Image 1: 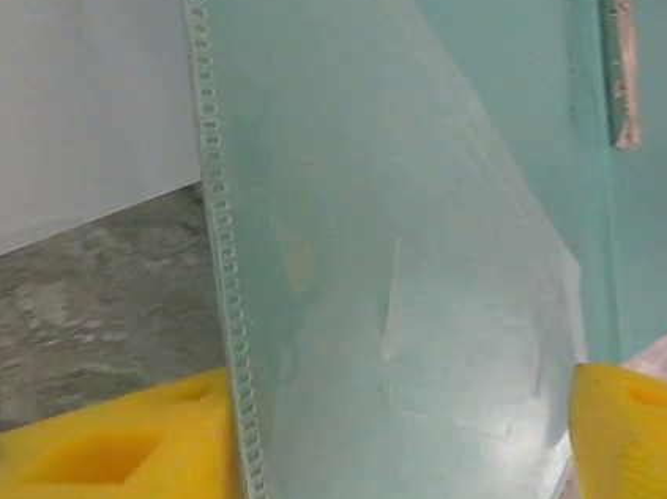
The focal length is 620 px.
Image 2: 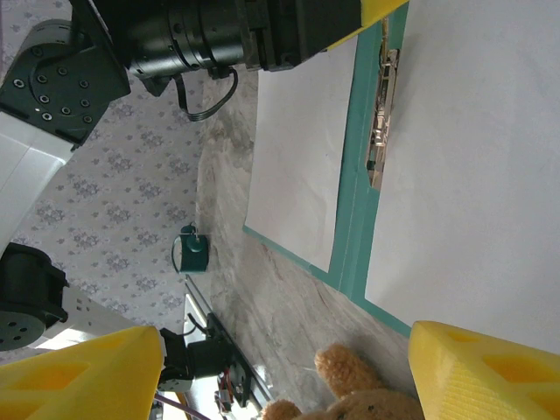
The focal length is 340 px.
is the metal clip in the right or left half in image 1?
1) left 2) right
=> 2
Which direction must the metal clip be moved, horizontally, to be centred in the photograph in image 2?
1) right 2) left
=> 2
